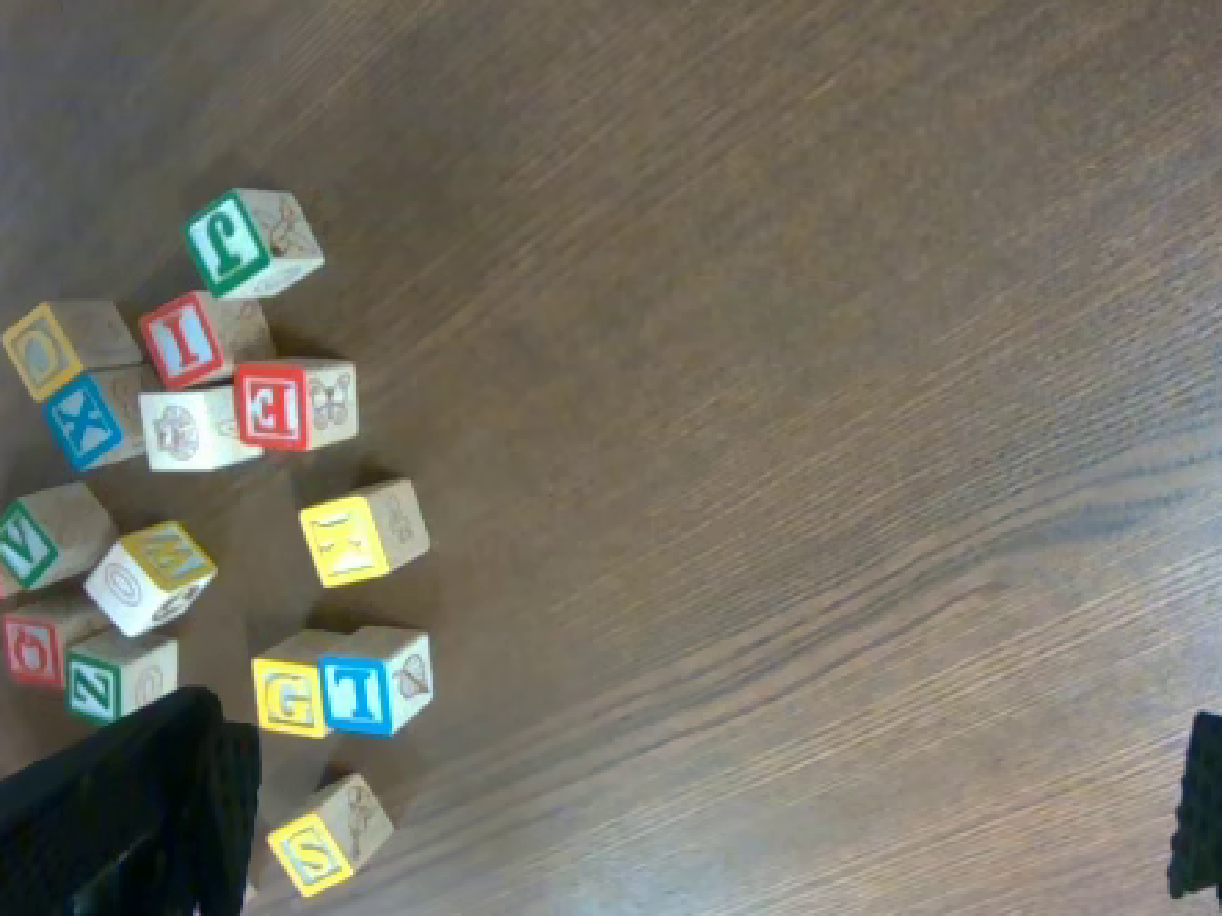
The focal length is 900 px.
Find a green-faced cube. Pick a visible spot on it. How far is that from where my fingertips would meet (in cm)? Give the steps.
Where the fingertips would meet: pixel (671, 746), depth ≈ 9.5 cm
Green-faced cube: pixel (255, 249), depth ≈ 31.5 cm
Ahead = object depth − fingertip depth = 31.5 − 9.5 = 22.0 cm
Right of the fingertips ≈ -14.8 cm
Down from the fingertips ≈ -9.4 cm
Total distance = √(ahead² + right² + down²) = √(22.0² + (-14.8)² + (-9.4)²) = 28.1 cm
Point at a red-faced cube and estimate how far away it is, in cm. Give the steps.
Pixel: (299, 390)
Opposite edges: (296, 360), (296, 451)
Apparent size = 451 − 360 = 91 px
Actual size ≈ 3.3 cm
Distance from the camera = focal length × actual size / apparent size = 900 × 3.3 / 91 = 32.6 cm
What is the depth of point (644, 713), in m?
0.341
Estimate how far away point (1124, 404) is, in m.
0.277
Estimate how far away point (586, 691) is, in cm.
34.6
